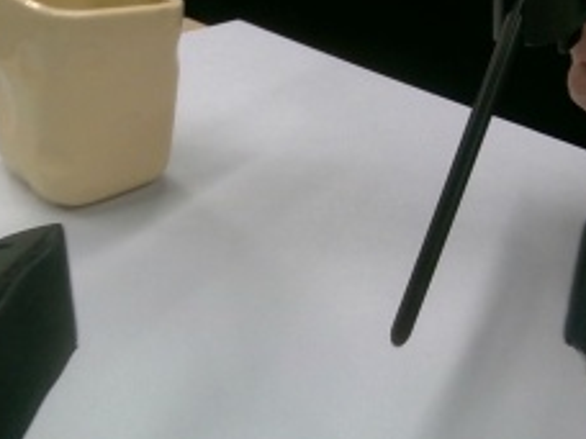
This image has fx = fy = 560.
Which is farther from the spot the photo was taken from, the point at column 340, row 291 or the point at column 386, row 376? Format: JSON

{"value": "point at column 340, row 291"}

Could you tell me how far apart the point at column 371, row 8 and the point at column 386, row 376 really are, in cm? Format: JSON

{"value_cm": 81.9}

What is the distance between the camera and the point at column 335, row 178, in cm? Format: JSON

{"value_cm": 39.1}

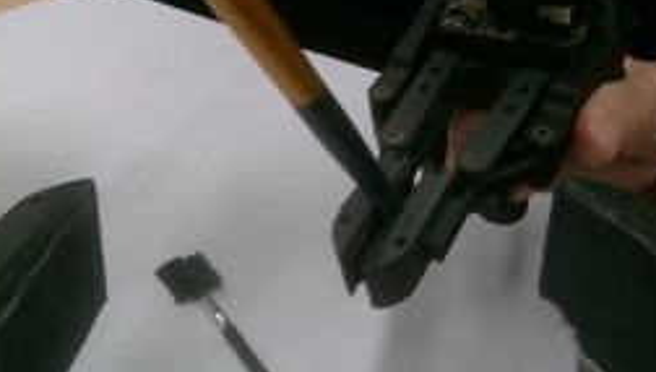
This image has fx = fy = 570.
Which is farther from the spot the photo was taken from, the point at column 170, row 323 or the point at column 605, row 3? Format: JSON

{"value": "point at column 170, row 323"}

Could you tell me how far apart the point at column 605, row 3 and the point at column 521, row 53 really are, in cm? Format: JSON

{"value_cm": 3.4}

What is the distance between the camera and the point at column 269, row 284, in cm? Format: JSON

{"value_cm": 28.4}

